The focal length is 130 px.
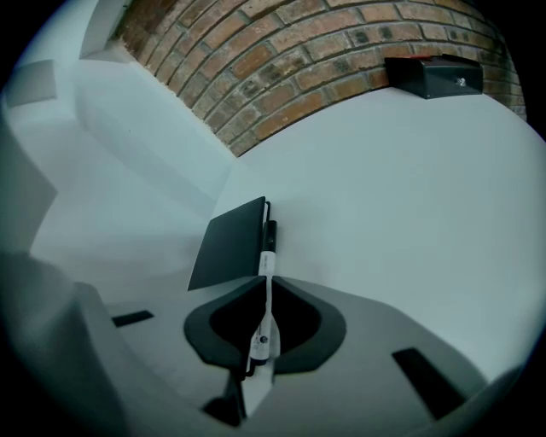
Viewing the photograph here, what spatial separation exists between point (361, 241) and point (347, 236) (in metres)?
0.013

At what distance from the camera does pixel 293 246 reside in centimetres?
13.5

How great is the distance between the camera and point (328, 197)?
0.460 feet

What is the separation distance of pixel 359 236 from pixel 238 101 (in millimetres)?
424

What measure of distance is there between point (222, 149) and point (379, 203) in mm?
453

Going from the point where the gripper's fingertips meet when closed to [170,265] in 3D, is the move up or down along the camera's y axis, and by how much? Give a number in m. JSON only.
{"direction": "down", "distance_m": 0.065}

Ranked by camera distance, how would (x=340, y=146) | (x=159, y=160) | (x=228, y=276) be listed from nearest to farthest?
(x=228, y=276) < (x=340, y=146) < (x=159, y=160)

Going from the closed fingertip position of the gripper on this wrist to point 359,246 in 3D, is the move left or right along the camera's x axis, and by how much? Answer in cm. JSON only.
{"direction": "right", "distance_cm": 8.2}

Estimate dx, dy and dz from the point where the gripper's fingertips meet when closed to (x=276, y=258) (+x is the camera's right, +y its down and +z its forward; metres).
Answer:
(0.012, -0.004, 0.032)

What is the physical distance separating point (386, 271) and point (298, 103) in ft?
1.326

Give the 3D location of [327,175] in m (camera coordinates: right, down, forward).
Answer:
(0.072, -0.051, 0.158)

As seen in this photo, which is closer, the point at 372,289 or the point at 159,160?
the point at 372,289

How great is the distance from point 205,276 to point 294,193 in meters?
0.180

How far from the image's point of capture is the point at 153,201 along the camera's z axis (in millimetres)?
225

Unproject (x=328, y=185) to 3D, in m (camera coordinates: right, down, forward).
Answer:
(0.069, -0.035, 0.149)

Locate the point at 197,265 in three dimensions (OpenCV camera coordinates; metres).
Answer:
(-0.131, 0.089, 0.199)

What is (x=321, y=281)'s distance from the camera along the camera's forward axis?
0.331 ft

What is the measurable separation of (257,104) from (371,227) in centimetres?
39.6

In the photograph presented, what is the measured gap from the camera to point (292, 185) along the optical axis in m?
0.188

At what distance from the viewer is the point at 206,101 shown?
282 mm

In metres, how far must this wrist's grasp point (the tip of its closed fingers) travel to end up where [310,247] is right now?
0.053

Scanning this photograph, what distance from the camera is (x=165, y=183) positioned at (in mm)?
250

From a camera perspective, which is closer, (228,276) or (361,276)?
(361,276)

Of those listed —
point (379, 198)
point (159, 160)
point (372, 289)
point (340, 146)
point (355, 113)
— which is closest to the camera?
point (372, 289)

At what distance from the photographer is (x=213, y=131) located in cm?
36.5

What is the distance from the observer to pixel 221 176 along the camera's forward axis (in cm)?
38.4

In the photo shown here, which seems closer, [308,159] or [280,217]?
[280,217]
